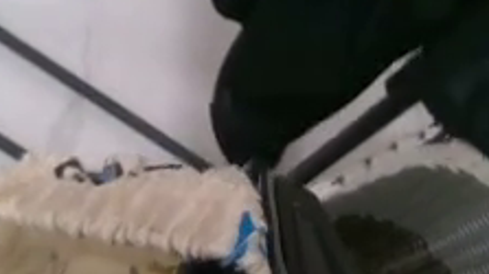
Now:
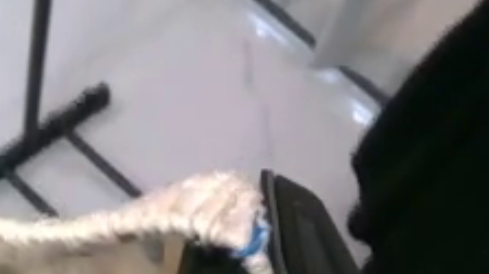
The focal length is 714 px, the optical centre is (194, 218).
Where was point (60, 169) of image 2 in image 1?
out of view
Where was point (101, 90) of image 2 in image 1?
out of view
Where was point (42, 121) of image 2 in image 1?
out of view
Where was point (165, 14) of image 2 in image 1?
out of view
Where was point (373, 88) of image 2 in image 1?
out of view
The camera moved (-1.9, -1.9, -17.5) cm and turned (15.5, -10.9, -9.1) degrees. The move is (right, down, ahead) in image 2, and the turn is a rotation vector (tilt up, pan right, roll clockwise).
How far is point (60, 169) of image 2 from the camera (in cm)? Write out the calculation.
In image 1: out of view, so can't triangulate
Depth by eye ≈ 127.0 cm
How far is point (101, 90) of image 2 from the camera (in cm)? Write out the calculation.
In image 1: out of view, so can't triangulate
Depth by eye ≈ 134.5 cm
